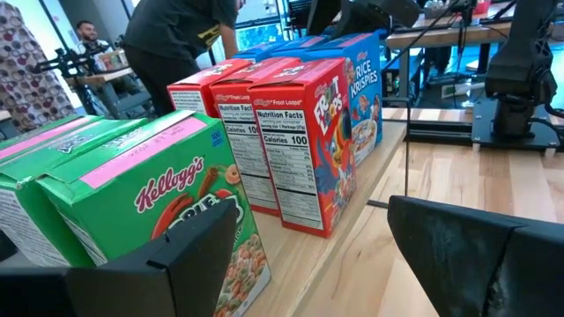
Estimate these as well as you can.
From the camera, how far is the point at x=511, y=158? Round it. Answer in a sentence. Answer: The depth is 0.53 m.
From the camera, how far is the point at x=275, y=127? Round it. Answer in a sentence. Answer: The depth is 0.20 m.
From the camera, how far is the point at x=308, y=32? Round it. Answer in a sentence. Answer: The depth is 0.39 m.
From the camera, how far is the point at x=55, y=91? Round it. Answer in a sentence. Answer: The depth is 3.39 m.
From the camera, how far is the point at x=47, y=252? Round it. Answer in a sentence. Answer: The depth is 0.15 m.
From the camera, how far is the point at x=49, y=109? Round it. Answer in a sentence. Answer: The depth is 3.37 m.
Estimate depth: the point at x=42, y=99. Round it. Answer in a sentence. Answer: I'd estimate 3.32 m.
